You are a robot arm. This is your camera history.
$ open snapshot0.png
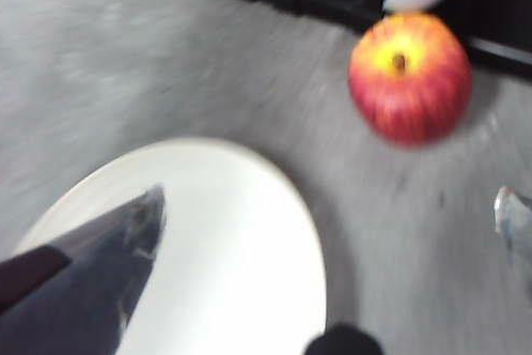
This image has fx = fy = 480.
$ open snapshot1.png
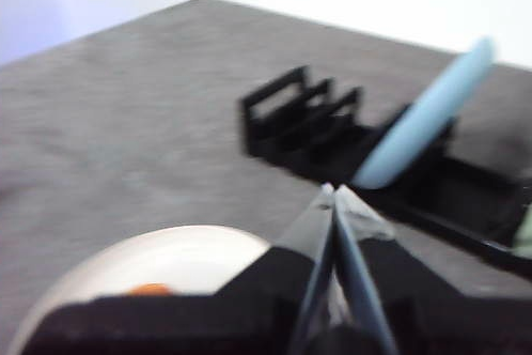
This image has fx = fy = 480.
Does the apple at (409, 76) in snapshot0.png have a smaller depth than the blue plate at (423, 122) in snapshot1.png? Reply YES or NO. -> YES.
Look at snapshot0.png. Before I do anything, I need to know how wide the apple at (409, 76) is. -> 6.4 cm.
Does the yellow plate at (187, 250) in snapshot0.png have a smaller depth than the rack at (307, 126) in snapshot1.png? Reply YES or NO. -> YES.
